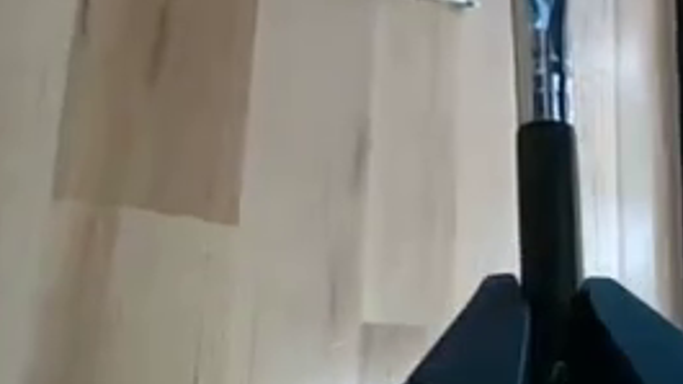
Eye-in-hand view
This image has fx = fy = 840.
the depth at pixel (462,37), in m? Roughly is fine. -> Looks like 0.27 m.
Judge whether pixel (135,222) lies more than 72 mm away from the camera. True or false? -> True
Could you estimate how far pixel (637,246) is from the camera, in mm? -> It's 384 mm away.
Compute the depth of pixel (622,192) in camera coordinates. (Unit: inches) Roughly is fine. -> Roughly 15 in.
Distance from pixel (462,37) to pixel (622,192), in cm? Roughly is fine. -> Just about 14 cm.
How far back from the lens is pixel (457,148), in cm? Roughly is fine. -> That's 26 cm.
